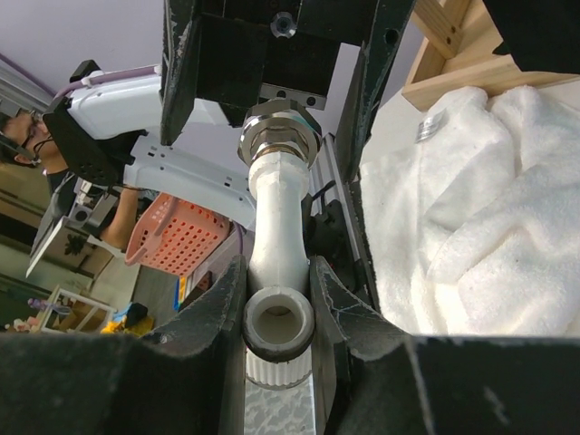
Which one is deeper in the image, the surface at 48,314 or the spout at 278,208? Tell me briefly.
I'd go with the surface at 48,314.
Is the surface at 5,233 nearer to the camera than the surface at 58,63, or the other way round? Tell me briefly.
The surface at 58,63, it seems.
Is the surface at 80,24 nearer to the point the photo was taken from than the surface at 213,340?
no
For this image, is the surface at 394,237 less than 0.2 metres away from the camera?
no
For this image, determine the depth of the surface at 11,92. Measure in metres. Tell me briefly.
Somewhere near 0.731 metres.
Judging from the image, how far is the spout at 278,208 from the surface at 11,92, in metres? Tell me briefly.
roughly 0.819 metres
